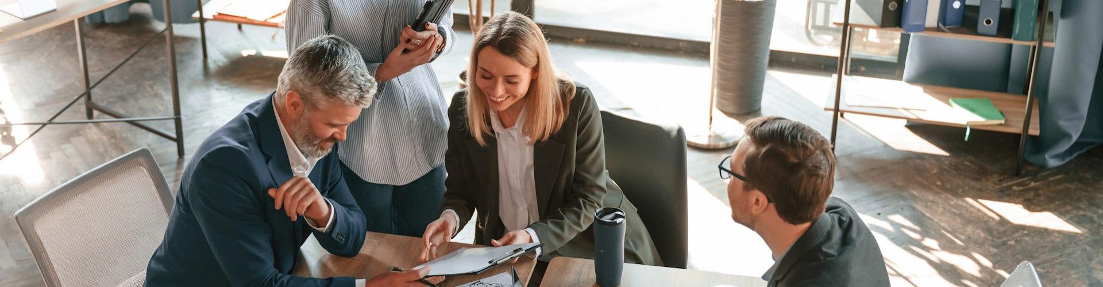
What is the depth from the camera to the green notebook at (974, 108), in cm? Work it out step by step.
Edge pixels: (949, 100), (1004, 122)
Physical size across the line of sight ≈ 27.8 cm
Size in the image = √((1004 - 949)² + (122 - 100)²) = 59 px
Focal length ≈ 970 px
Distance = focal length · physical size / size in the image = 970 · 27.8 / 59 = 457.1 cm
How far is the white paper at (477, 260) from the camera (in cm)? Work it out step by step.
Edge pixels: (414, 268), (541, 246)
Physical size across the line of sight ≈ 29.9 cm
Size in the image = √((541 - 414)² + (268 - 246)²) = 129 px
Distance = focal length · physical size / size in the image = 970 · 29.9 / 129 = 224.8 cm
